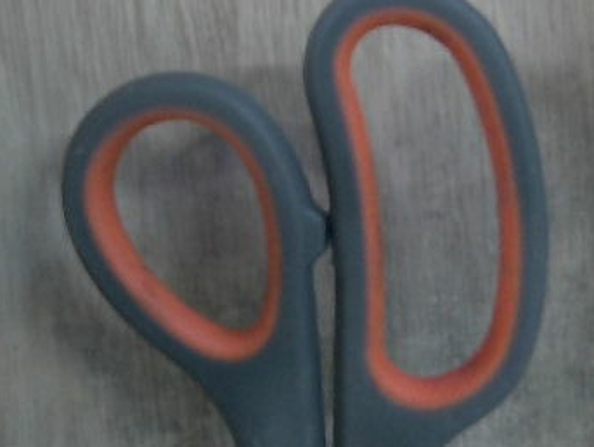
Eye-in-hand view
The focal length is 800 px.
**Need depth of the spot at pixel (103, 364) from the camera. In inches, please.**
6.3 in.

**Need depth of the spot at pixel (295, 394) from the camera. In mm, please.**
127 mm.

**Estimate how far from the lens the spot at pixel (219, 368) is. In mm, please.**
126 mm.

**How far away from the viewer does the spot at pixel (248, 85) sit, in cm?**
15.4 cm.

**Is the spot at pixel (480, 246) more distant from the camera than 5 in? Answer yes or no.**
Yes.

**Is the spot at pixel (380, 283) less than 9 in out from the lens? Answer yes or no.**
Yes.

